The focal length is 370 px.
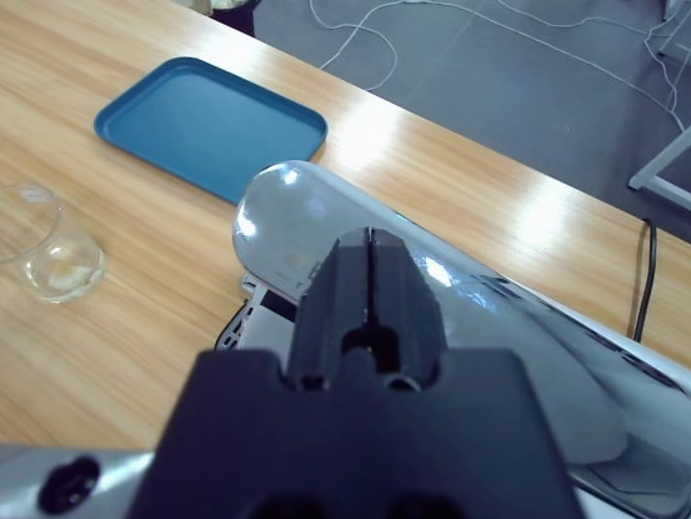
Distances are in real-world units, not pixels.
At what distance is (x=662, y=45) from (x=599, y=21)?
1.294ft

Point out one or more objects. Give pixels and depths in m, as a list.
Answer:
- dark floor [471,83]: 1.774 m

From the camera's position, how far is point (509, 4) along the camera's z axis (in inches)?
85.88

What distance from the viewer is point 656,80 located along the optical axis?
196.1 centimetres

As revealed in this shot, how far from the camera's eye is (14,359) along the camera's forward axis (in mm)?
308

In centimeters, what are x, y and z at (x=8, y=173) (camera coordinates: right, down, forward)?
(-35.3, -9.0, 39.2)

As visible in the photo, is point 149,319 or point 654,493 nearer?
point 654,493

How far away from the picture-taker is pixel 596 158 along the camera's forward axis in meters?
1.601

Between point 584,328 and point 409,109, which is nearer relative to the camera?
point 584,328

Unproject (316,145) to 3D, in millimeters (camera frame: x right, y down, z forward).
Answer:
(-35, -138, 452)

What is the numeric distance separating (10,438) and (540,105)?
206.7 cm

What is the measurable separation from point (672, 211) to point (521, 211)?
1.568 m

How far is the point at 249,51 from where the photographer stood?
525mm

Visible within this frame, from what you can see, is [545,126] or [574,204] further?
[545,126]

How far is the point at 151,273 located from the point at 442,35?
6.899ft

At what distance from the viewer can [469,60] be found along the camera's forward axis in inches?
73.33

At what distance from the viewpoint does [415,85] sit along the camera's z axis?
67.89 inches

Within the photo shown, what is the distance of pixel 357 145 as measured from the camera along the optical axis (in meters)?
0.461
